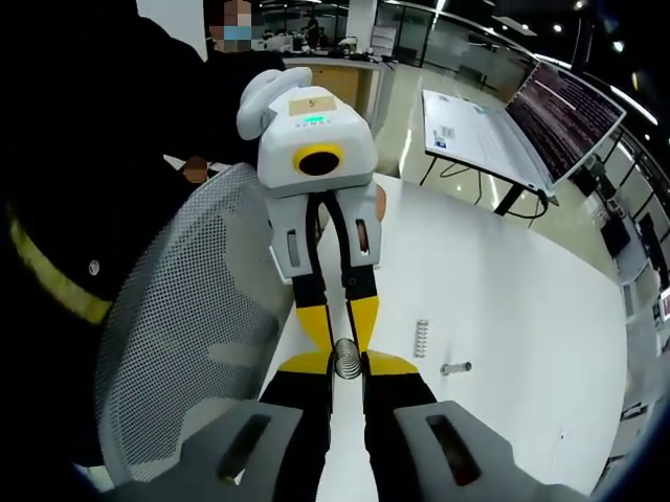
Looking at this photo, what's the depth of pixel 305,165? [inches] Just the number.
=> 4.4
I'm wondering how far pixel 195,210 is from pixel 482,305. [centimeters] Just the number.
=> 40.4
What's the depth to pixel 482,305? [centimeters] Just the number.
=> 30.0
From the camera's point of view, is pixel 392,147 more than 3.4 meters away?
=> no
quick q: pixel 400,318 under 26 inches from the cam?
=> yes
